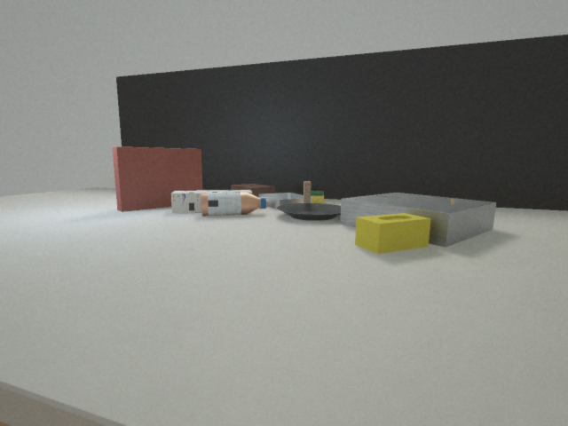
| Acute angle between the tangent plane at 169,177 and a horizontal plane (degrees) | 90 |
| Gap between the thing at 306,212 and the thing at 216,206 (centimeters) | 2.7 |
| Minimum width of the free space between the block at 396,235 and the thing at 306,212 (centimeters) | 15.9 |
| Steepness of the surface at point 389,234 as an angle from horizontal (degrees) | 90 |
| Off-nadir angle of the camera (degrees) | 80 |
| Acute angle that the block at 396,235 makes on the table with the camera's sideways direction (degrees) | 25 |
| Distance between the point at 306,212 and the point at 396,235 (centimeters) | 33.5 |
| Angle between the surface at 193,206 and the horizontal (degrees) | 90 |
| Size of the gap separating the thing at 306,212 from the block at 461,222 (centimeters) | 1.5 |
